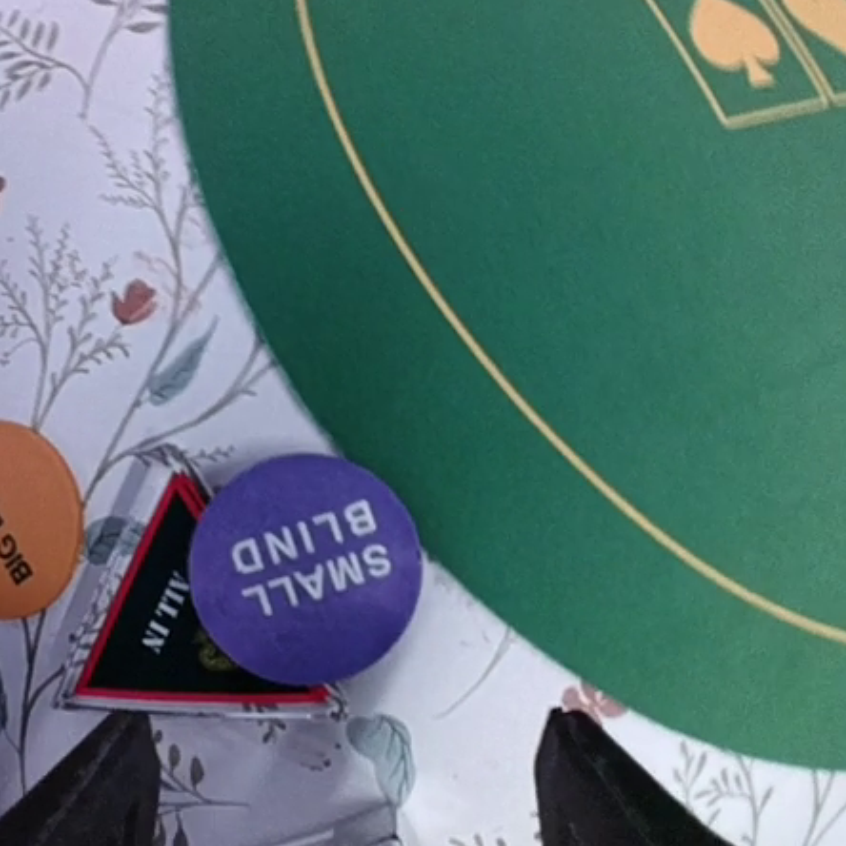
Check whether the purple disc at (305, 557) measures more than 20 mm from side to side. Yes
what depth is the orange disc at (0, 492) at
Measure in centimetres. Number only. 14.0
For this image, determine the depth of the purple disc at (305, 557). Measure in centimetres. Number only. 12.4
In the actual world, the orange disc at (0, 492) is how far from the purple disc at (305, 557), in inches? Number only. 3.0
